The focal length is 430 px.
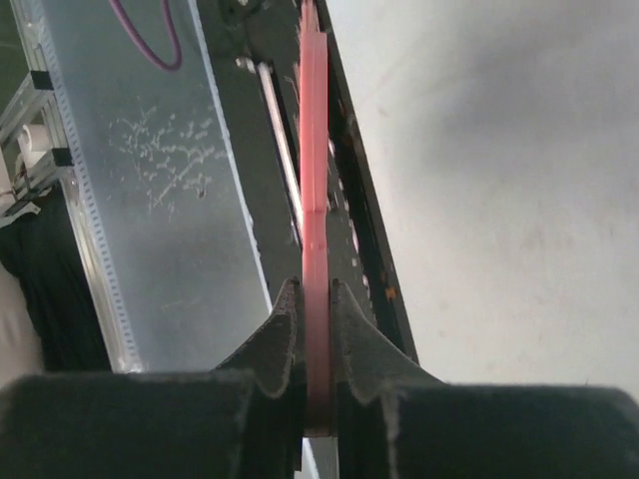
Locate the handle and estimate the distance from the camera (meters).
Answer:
(314, 199), 0.155 meters

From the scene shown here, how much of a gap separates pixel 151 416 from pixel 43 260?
1034mm

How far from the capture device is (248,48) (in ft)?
1.25

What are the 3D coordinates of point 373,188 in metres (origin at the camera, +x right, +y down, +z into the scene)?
(0.043, -0.040, 0.339)

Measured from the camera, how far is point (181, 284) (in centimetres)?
53.5

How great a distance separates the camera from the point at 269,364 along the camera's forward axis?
8.0cm

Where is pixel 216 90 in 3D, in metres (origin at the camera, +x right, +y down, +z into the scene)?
(-0.101, -0.147, 0.423)

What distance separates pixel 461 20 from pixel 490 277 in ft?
0.54

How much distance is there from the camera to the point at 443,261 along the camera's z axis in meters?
0.31

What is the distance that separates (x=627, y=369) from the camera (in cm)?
24.4

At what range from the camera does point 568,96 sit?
237 millimetres

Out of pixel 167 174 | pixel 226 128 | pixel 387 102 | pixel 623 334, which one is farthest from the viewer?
pixel 167 174

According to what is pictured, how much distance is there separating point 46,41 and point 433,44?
0.65 metres

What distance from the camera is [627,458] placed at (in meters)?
0.03

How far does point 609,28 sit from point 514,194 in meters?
0.10

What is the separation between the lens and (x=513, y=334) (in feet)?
0.93

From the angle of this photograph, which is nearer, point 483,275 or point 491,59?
point 491,59

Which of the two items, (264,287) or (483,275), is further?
(264,287)
